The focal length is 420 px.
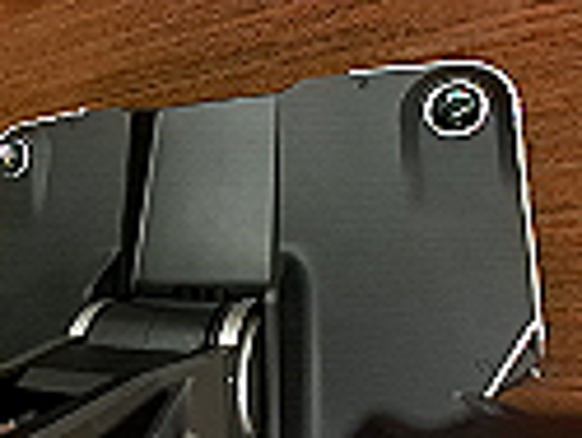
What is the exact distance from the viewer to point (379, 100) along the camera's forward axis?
0.420m

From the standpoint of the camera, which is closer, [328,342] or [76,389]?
[76,389]

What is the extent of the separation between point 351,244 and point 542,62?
1.527 feet

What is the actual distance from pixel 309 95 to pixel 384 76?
0.075 meters

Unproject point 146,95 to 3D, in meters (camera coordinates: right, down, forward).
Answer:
(-0.275, -0.236, 0.785)

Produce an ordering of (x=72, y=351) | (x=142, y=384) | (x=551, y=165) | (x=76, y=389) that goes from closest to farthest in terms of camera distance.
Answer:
(x=142, y=384) → (x=76, y=389) → (x=72, y=351) → (x=551, y=165)

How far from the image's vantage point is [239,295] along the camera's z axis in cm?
43.5

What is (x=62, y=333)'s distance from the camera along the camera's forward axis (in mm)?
468

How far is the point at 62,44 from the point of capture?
2.747 ft

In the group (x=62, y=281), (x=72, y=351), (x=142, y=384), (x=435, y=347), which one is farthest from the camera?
(x=62, y=281)

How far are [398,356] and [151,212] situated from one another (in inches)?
12.43

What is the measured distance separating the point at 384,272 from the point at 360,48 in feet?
1.467

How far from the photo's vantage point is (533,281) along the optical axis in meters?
0.379

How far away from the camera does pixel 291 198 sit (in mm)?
426

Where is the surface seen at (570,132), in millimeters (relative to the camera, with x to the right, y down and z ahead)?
(399, -124, 634)

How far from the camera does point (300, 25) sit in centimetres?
72.5

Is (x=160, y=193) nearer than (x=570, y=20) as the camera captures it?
Yes

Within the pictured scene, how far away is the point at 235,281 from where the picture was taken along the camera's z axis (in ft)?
1.451

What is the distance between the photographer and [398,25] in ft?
2.259

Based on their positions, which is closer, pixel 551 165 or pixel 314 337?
pixel 314 337

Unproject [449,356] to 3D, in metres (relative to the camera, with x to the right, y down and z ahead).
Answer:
(0.139, 0.122, 0.383)

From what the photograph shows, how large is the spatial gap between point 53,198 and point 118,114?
0.440ft

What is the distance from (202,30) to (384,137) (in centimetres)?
50.8
